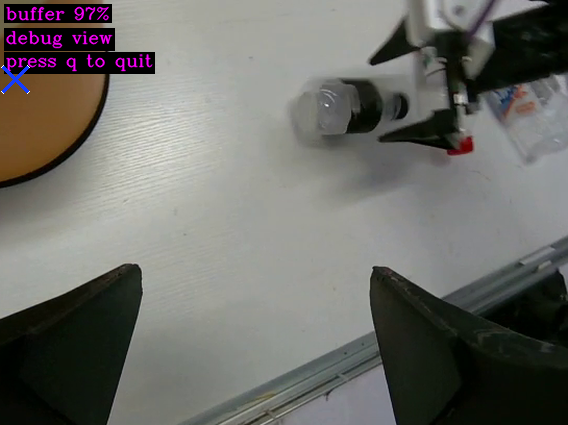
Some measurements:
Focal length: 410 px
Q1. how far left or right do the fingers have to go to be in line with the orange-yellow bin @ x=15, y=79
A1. Probably 116 millimeters left.

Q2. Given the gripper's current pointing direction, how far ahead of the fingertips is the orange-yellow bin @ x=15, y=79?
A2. Around 94 millimeters to go.

